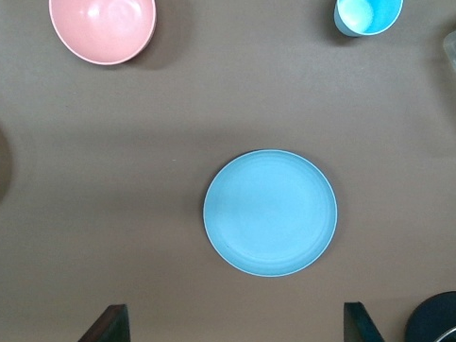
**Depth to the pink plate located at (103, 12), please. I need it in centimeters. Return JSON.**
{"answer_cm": 50.2}

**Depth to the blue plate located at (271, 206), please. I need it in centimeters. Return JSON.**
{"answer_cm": 56.8}

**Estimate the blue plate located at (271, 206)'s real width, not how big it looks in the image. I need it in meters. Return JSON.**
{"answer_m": 0.202}

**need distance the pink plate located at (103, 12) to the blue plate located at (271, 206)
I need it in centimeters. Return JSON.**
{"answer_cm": 36.6}

